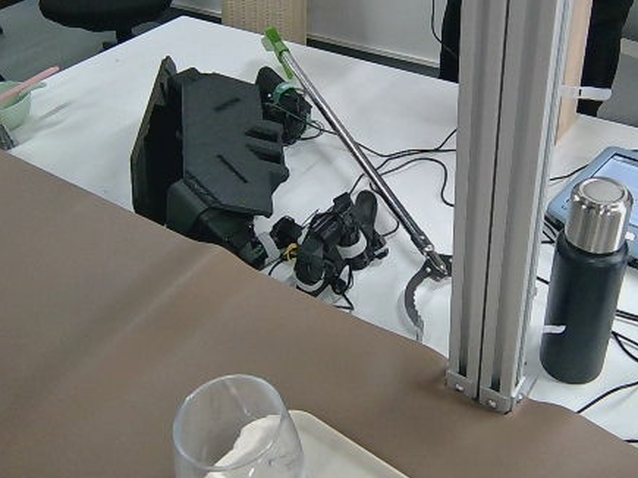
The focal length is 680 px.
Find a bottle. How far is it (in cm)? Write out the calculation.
Position in the image: (590, 255)
Edge pixels: (552, 274), (620, 286)
Apparent size = √((620 - 552)² + (286 - 274)²) = 69 px
Physical size ≈ 6.5 cm
Distance = focal length × physical size / apparent size = 680 × 6.5 / 69 = 64.1 cm
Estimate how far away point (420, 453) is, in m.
0.578
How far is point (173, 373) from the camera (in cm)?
66.2
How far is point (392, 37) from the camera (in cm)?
286.5
